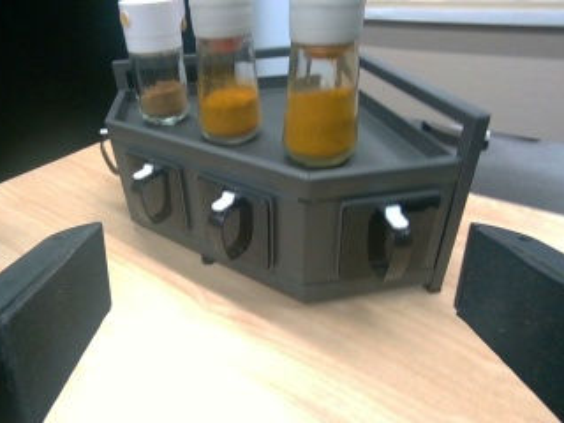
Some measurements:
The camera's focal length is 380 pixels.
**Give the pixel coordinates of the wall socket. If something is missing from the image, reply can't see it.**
can't see it

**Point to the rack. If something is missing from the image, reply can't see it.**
316,219

